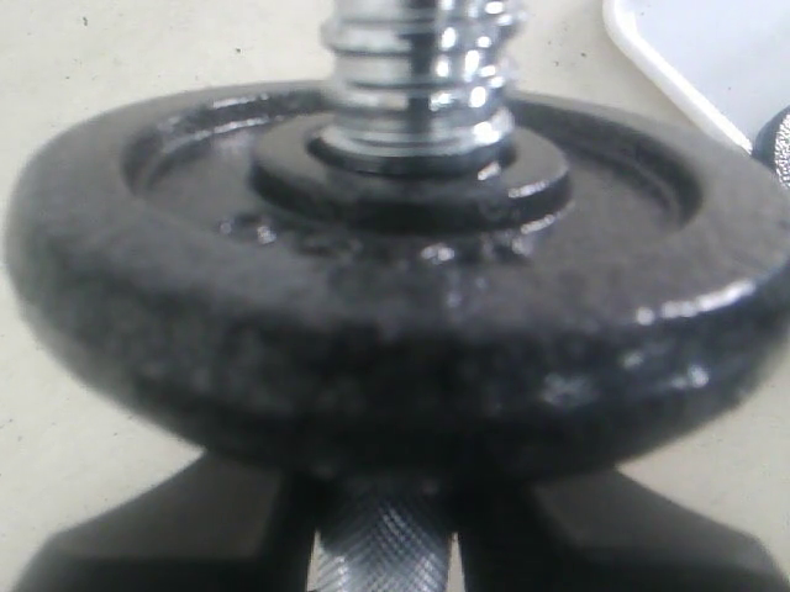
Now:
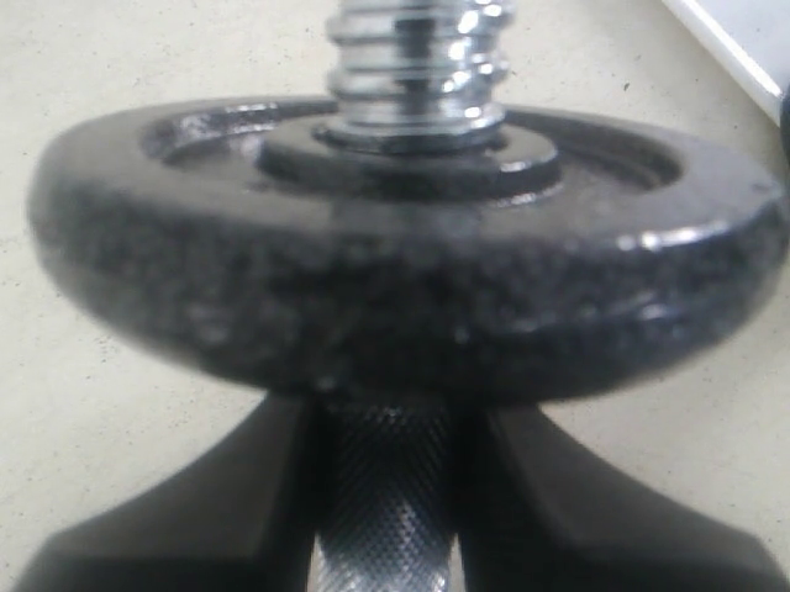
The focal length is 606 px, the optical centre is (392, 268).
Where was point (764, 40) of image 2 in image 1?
[738, 91]
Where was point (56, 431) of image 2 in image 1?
[84, 484]
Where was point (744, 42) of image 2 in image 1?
[720, 94]
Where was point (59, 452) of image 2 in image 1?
[88, 503]
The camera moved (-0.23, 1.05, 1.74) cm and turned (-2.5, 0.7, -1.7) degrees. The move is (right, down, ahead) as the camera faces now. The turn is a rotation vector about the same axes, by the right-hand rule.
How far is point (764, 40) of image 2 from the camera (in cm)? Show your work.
Same point in image 1: (738, 91)
Lens distortion: small
Corrected for the turn = (738, 91) rotated by (2.5, -0.7, 1.7) degrees = (738, 74)
Disparity in y = 74 - 40 = 34 px
Pixels from centre = 74 - 268 = -194 px
Depth = (focal length * move down - pixels from centre * move ahead) / disparity = (606 * 1.05 - (-194) * 1.74) / 34 = (636.3 - (-337.56)) / 34 = 973.86 / 34 = 28.6 cm
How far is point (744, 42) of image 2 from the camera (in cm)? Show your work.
Same point in image 1: (720, 94)
Lens distortion: small
Corrected for the turn = (720, 94) rotated by (2.5, -0.7, 1.7) degrees = (720, 76)
Disparity in y = 76 - 42 = 34 px
Pixels from centre = 76 - 268 = -192 px
Depth = (focal length * move down - pixels from centre * move ahead) / disparity = (606 * 1.05 - (-192) * 1.74) / 34 = (636.3 - (-334.08)) / 34 = 970.38 / 34 = 28.5 cm
